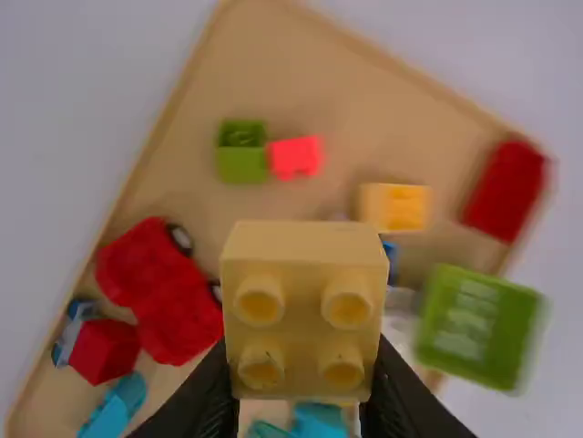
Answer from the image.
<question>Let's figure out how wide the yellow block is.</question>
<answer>1.2 inches</answer>
